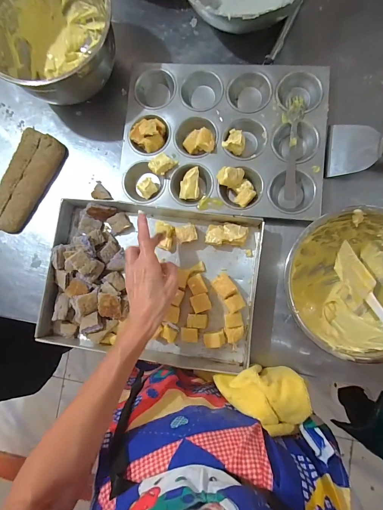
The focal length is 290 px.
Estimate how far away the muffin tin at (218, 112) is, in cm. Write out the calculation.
Edge pixels: (123, 141), (326, 141)
Physical size ≈ 33.9 cm
Size in pixels = 326 - 123 = 203 px
Distance from the camera = focal length × physical size / size in pixels = 290 × 33.9 / 203 = 48.4 cm
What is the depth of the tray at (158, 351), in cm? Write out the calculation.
Edge pixels: (46, 275), (255, 299)
Physical size ≈ 34.4 cm
Size in pixels = √((255 - 46)² + (299 - 275)²) = 210 px
Distance from the camera = focal length × physical size / size in pixels = 290 × 34.4 / 210 = 47.5 cm
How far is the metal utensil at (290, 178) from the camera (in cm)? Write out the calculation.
Edge pixels: (297, 95), (288, 206)
Physical size ≈ 17.9 cm
Size in pixels = √((297 - 288)² + (206 - 95)²) = 111 px
Distance from the camera = focal length × physical size / size in pixels = 290 × 17.9 / 111 = 46.8 cm
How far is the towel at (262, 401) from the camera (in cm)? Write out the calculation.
Edge pixels: (217, 373), (294, 433)
Physical size ≈ 13.4 cm
Size in pixels = √((294 - 217)² + (433 - 373)²) = 98 px
Distance from the camera = focal length × physical size / size in pixels = 290 × 13.4 / 98 = 39.7 cm
